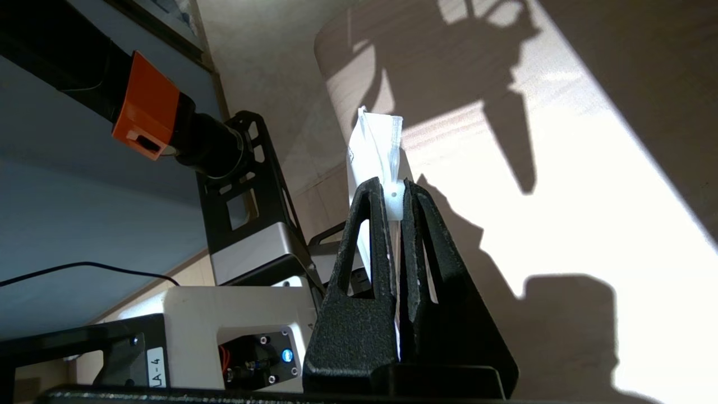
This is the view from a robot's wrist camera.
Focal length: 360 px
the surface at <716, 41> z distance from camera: 23.6 cm
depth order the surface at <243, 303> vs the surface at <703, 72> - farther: The surface at <243, 303>
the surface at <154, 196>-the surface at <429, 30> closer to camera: The surface at <429, 30>
